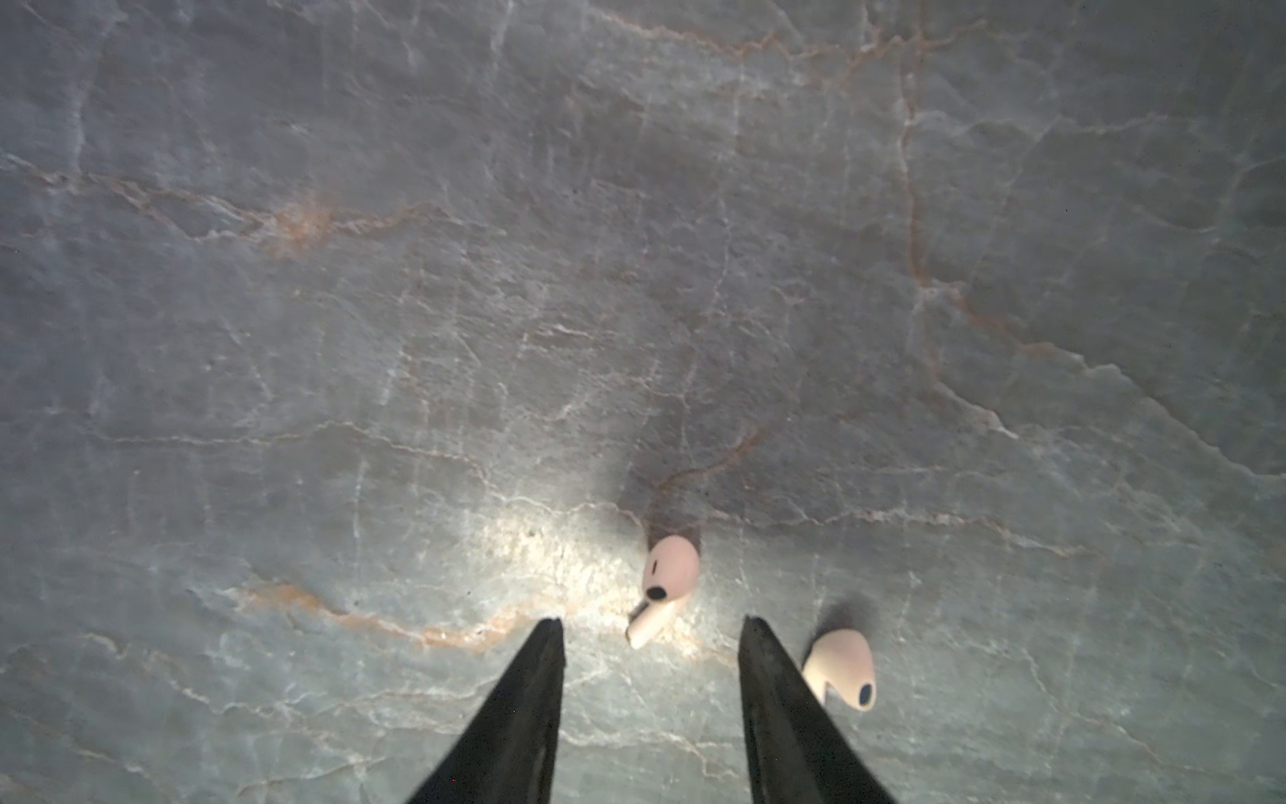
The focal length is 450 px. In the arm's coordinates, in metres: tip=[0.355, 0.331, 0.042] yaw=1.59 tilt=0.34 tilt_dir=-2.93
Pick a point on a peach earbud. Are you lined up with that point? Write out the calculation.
Peach earbud: pixel (672, 571)
Going straight down, the gripper lands at: (654, 593)
Gap right in the image ≈ 0.004 m
Gap up in the image ≈ 0.004 m
Image right, in the arm's axes = (cos(yaw), sin(yaw)) = (cos(1.59), sin(1.59)) = (-0.019, 1.000)
Image up, in the arm's axes = (-sin(yaw), cos(yaw)) = (-1.000, -0.019)
Move = gap right × image right + gap up × image up = 0.004 × (-0.019, 1.000) + 0.004 × (-1.000, -0.019) = (-0.004, 0.004) m
Goal = tip + move = (0.355, 0.331) + (-0.004, 0.004) = (0.351, 0.335) m
Length of the move = √((-0.004)² + 0.004²) = 0.006 m
Lined up (within 0.02 m)? 0.006 < 0.02, so yes
